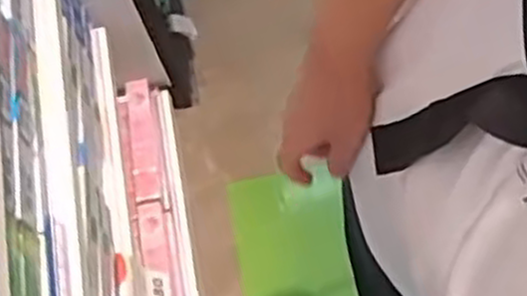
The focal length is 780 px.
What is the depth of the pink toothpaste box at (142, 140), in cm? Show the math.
Edges: (138, 80), (148, 200)
True size ≈ 20.5 cm
Size in pixels = √((148 − 138)² + (200 − 80)²) = 120 px
Distance from the camera = focal length × true size / size in pixels = 780 × 20.5 / 120 = 133.2 cm
